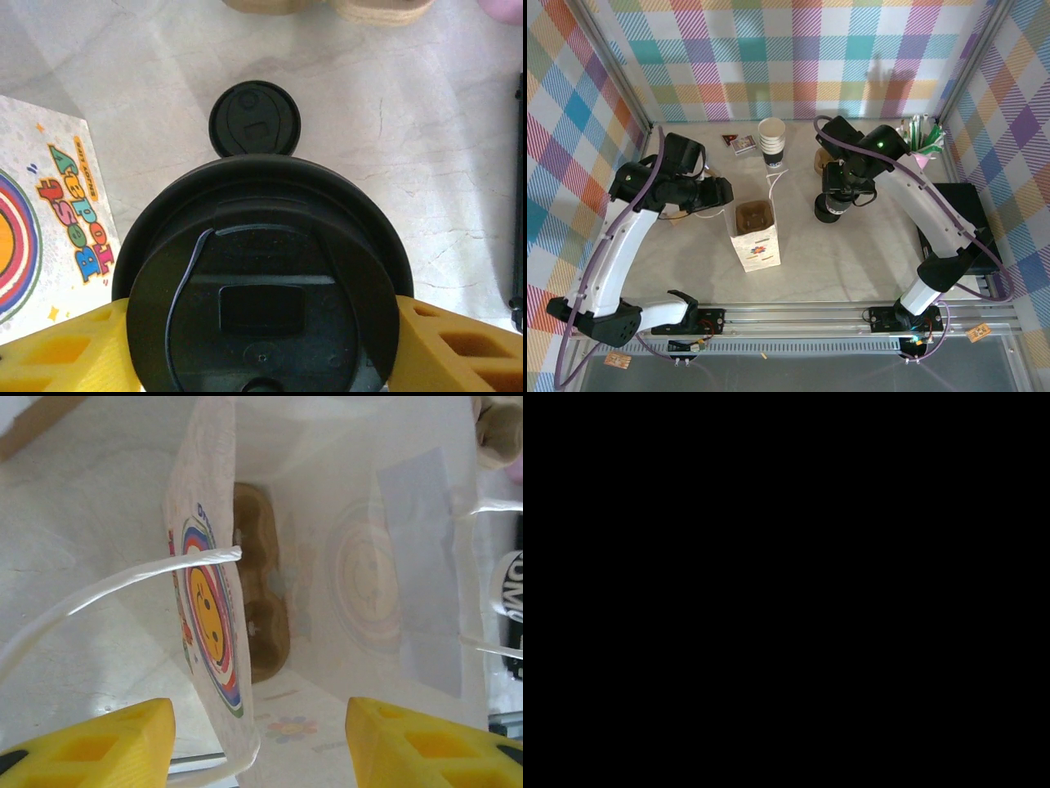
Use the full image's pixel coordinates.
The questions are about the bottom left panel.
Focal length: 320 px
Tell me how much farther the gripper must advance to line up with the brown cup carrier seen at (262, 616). Still 0.252 metres.
